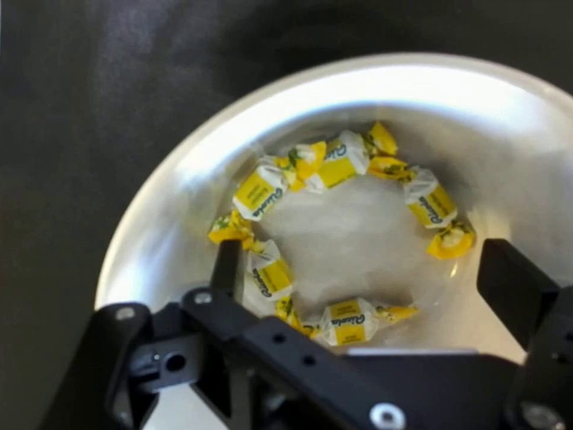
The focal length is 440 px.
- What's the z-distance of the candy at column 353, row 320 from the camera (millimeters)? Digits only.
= 192
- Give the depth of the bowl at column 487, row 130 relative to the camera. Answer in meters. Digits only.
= 0.142
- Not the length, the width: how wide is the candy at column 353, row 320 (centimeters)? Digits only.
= 1.6
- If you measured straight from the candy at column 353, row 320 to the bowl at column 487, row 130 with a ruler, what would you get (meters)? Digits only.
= 0.096
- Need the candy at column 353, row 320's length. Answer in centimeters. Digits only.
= 4.4
